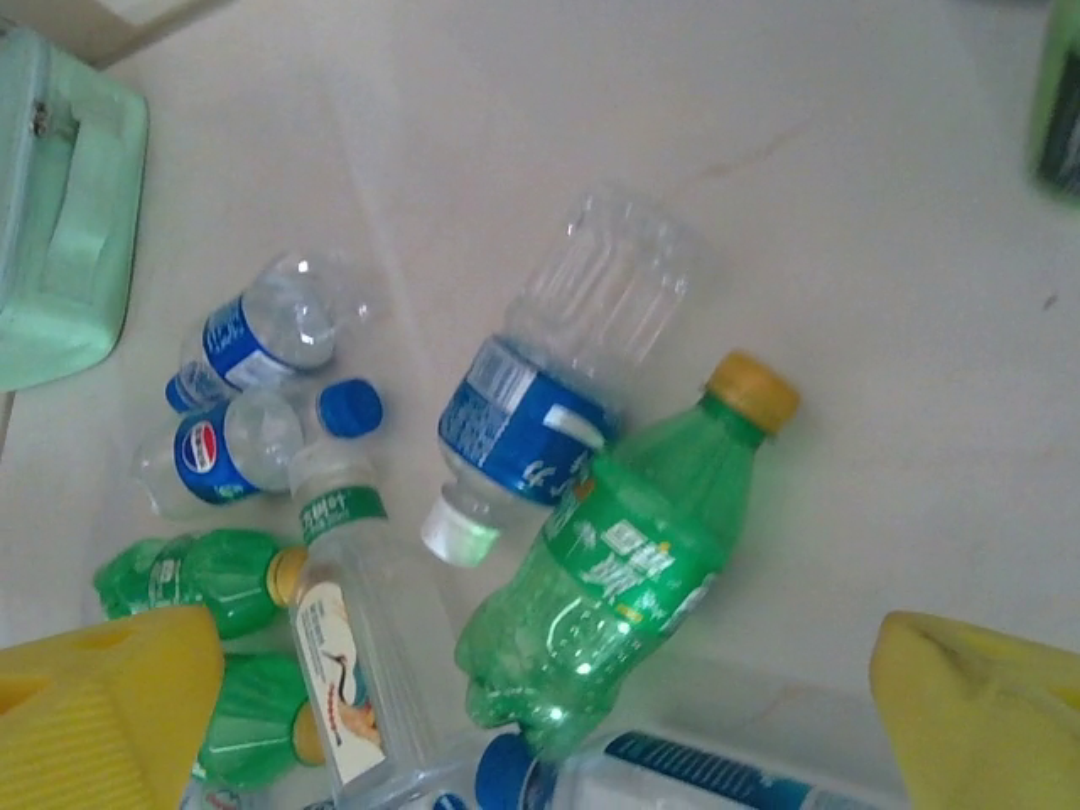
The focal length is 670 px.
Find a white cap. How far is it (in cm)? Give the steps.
Location: (456, 539)
Opposite edges: (427, 519), (487, 554)
Size in pixels = sqrt((487 - 427)^2 + (554 - 519)^2) = 69 px
True size ≈ 2.8 cm
Distance = focal length * true size / size in pixels = 670 * 2.8 / 69 = 27.2 cm
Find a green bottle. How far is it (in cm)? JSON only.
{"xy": [631, 549], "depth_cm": 21.1}
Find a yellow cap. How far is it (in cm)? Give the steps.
Location: (745, 383)
Opposite edges: (717, 364), (790, 416)
Size in pixels = sqrt((790 - 717)^2 + (416 - 364)^2) = 90 px
True size ≈ 2.9 cm
Distance = focal length * true size / size in pixels = 670 * 2.9 / 90 = 21.6 cm
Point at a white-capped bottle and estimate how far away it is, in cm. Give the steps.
Location: (537, 400)
Opposite edges: (487, 340), (616, 428)
Size in pixels = sqrt((616 - 487)^2 + (428 - 340)^2) = 156 px
True size ≈ 6.1 cm
Distance = focal length * true size / size in pixels = 670 * 6.1 / 156 = 26.2 cm
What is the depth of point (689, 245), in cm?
28.5
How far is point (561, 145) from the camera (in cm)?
33.1
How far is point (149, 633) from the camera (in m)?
0.081
